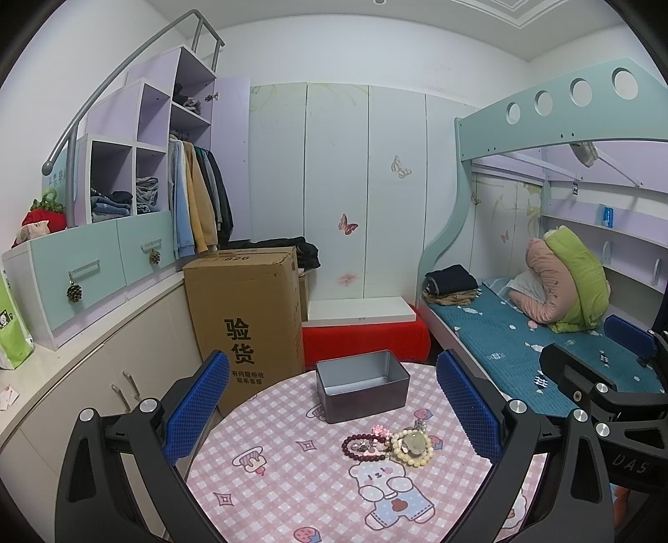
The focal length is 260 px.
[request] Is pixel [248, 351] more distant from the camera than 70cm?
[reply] Yes.
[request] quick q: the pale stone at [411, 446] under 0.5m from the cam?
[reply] Yes.
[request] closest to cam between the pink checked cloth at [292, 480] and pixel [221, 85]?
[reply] pink checked cloth at [292, 480]
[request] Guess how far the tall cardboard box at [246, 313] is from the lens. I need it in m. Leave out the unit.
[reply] 0.981
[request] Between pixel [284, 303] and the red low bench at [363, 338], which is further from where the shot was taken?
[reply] red low bench at [363, 338]
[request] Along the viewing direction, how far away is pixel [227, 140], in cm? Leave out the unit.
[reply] 134.5
